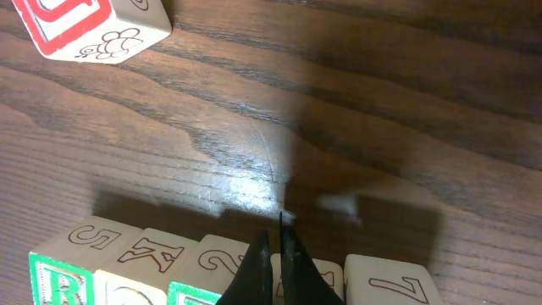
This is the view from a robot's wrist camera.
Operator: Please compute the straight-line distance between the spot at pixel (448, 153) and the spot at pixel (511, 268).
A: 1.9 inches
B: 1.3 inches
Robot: A: 1.9 inches
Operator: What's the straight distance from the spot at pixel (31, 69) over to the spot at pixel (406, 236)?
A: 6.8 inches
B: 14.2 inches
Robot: A: 6.8 inches
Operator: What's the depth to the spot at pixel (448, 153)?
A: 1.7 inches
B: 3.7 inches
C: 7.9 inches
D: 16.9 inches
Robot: B: 3.7 inches
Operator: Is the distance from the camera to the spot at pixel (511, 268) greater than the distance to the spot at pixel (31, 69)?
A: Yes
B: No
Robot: B: No
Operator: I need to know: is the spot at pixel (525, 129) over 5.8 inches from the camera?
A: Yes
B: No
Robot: B: No
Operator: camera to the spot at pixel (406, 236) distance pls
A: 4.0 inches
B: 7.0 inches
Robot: A: 4.0 inches
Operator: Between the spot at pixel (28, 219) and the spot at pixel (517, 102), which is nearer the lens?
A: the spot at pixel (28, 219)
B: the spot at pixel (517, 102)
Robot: B: the spot at pixel (517, 102)
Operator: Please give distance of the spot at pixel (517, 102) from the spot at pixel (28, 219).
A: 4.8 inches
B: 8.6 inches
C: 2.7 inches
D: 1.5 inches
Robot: B: 8.6 inches
